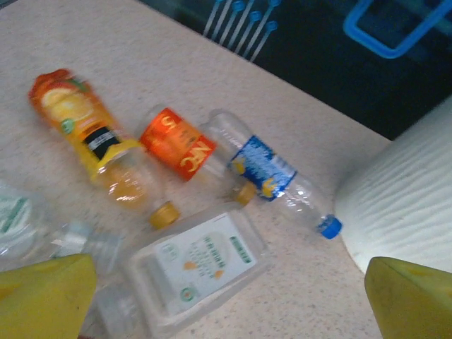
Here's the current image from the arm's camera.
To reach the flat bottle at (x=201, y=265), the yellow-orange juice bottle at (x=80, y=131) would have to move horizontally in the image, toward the right.
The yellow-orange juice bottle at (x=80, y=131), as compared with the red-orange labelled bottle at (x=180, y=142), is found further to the left in the image.
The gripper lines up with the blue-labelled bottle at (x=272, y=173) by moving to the right.
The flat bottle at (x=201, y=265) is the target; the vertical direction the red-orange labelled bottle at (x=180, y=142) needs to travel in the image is down.
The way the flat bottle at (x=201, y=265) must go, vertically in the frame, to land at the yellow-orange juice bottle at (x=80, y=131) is up.
